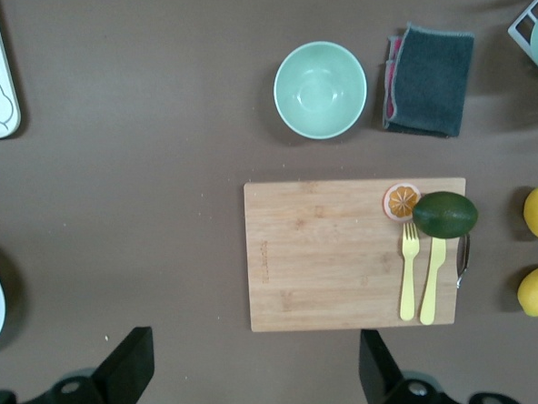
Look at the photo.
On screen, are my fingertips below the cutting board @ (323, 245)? yes
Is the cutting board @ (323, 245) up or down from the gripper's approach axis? down
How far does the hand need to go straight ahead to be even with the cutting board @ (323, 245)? approximately 371mm
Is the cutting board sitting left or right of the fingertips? right
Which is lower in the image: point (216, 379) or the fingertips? point (216, 379)
